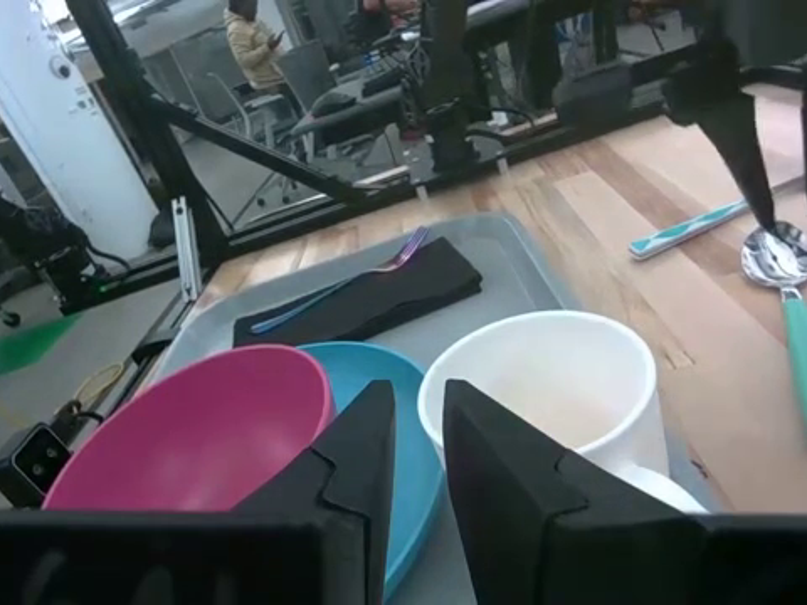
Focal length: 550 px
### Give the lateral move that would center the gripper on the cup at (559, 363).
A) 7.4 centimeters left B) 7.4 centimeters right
B

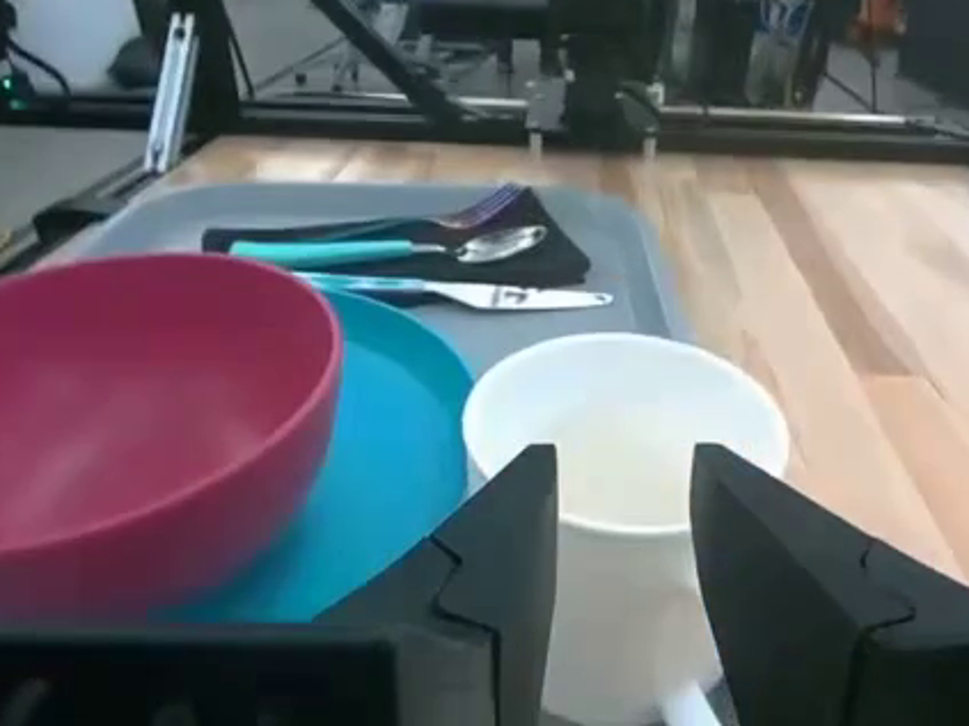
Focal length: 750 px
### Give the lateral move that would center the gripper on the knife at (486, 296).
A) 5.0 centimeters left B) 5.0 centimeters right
A

